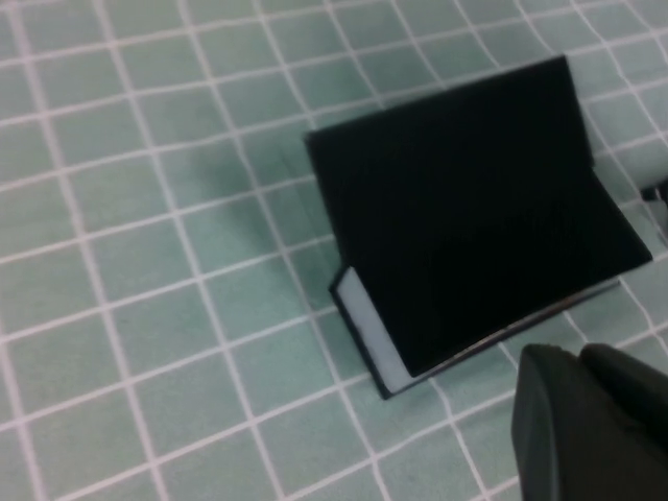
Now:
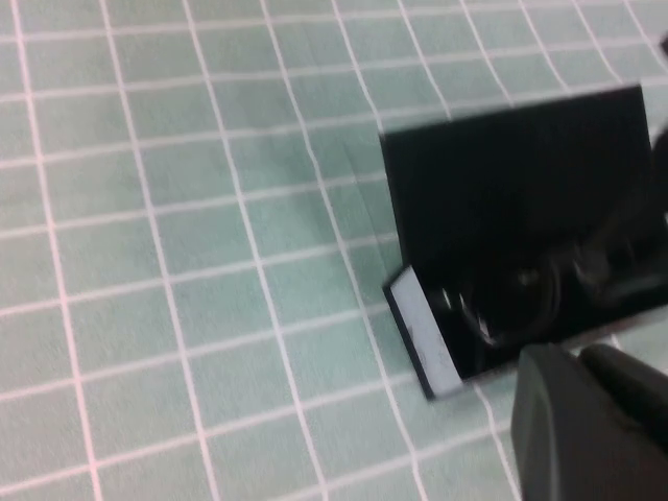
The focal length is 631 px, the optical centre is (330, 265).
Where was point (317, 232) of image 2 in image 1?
[258, 240]
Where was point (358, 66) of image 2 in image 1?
[286, 66]
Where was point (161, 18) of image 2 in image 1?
[77, 39]
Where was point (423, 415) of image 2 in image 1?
[379, 415]
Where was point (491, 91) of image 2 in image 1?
[422, 77]
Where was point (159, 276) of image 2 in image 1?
[96, 304]
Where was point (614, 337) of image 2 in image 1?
[566, 314]
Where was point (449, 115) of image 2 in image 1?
[382, 105]
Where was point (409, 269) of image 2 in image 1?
[350, 269]
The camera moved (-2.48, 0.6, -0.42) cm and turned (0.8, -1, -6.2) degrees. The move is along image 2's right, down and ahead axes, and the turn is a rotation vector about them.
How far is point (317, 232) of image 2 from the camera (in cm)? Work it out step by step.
In image 1: (258, 240)
Lens distortion: small
Corrected for the turn = (258, 240) rotated by (-0.8, 1, 6.2) degrees = (272, 242)
Disparity in x = 272 - 317 = -45 px
Pixels from centre = 272 - 330 = -58 px
Depth = (focal length * move right - pixels from centre * move ahead) / disparity = (631 * (-2.48) - (-58) * (-0.42)) / (-45) = (-1564.88 - 24.36) / (-45) = -1589.24 / (-45) = 35.3 cm
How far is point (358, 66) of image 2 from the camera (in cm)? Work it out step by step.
In image 1: (286, 66)
Lens distortion: small
Corrected for the turn = (286, 66) rotated by (-0.8, 1, 6.2) degrees = (318, 73)
Disparity in x = 318 - 358 = -40 px
Pixels from centre = 318 - 330 = -12 px
Depth = (focal length * move right - pixels from centre * move ahead) / disparity = (631 * (-2.48) - (-12) * (-0.42)) / (-40) = (-1564.88 - 5.04) / (-40) = -1569.92 / (-40) = 39.2 cm
